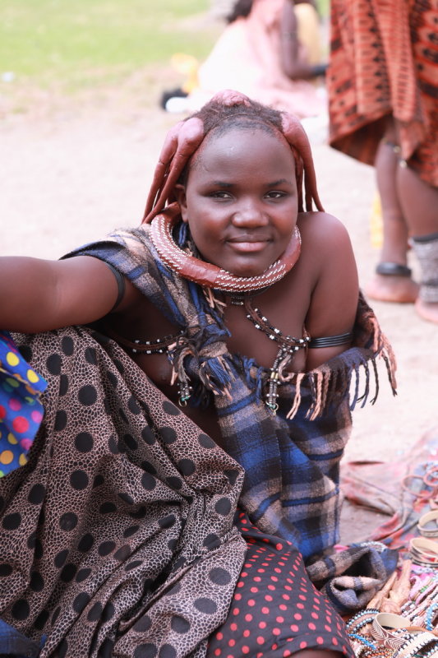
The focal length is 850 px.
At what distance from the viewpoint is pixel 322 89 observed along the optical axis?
7.89 meters

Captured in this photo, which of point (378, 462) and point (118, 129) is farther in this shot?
point (118, 129)

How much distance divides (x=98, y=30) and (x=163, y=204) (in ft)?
49.2

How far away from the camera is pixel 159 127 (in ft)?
29.0

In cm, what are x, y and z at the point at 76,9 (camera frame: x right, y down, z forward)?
(-311, -698, 1862)

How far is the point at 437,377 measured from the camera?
380cm

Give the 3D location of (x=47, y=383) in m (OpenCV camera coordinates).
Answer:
(-0.36, 0.11, 1.79)

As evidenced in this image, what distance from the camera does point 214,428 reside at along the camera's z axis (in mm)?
2180

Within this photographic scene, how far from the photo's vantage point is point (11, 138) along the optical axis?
8.56 meters

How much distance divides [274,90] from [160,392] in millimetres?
5721

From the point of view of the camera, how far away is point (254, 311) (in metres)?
2.14

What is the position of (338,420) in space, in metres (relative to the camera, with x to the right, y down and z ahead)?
(0.33, 0.25, 2.33)

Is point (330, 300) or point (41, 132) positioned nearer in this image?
point (330, 300)

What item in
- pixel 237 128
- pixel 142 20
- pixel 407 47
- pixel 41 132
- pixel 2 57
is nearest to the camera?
pixel 237 128

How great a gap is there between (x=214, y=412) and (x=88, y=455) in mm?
405

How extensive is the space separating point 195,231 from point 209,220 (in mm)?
69

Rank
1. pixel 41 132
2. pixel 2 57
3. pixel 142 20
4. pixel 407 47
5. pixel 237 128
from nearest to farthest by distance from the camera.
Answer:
pixel 237 128 → pixel 407 47 → pixel 41 132 → pixel 2 57 → pixel 142 20

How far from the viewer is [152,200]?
216cm

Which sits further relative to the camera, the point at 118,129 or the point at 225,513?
the point at 118,129

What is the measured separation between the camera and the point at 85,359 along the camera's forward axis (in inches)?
74.2

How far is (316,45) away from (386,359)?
6.27 metres

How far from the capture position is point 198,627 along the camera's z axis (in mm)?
1753

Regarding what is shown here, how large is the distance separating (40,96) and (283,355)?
879 cm
